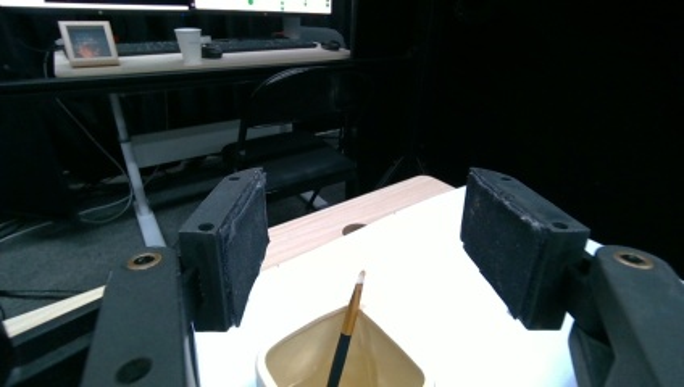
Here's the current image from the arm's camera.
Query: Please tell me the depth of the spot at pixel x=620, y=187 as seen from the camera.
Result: 35.9 inches.
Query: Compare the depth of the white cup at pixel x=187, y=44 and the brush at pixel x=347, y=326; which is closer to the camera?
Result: The brush.
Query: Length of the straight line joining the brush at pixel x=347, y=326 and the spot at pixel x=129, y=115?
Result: 74.5 inches.
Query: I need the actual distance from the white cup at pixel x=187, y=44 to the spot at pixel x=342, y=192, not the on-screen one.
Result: 41.4 inches.
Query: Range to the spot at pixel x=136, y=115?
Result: 68.6 inches.
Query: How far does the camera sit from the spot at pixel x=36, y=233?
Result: 59.7 inches.
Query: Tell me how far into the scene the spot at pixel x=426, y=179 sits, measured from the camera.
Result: 27.9 inches.
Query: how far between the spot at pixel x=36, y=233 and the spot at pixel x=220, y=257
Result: 76.9 inches.
